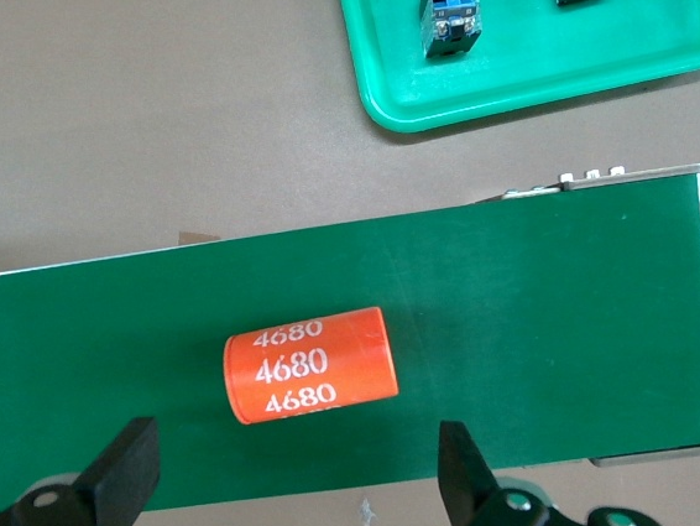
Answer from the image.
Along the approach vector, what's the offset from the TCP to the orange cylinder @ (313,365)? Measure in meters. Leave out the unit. 0.032
